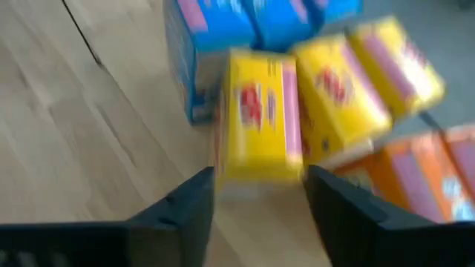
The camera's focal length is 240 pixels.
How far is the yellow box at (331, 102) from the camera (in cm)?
15.3
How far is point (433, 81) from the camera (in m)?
0.167
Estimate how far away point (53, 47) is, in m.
0.295
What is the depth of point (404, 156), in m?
0.141
